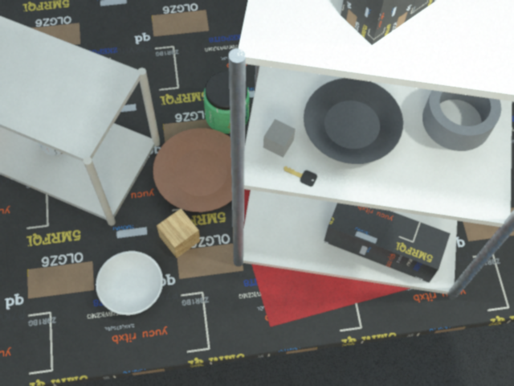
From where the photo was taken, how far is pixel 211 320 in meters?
1.36

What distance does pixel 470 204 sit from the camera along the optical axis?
1.10 m

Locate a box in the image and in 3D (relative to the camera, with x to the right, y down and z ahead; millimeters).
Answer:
[388,240], at (233, 83, 1344)

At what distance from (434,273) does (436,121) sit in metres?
0.34

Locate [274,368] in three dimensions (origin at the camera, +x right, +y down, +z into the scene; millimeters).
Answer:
(51, 522, 2252)

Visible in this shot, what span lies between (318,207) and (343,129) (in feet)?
1.06

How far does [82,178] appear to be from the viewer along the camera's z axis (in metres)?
1.47

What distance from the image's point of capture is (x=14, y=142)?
149.8cm

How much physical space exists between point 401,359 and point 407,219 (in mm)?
1029

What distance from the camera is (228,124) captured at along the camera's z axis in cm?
149.0

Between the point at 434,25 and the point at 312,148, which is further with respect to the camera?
the point at 312,148

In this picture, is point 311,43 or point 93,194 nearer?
point 311,43

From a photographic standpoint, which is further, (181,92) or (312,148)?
(181,92)

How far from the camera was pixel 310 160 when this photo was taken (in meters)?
1.13

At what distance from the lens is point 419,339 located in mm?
2298

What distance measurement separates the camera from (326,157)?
3.720ft

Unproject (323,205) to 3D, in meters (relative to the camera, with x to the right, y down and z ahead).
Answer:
(0.127, 0.024, 1.452)

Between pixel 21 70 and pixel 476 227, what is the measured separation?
88.2 cm
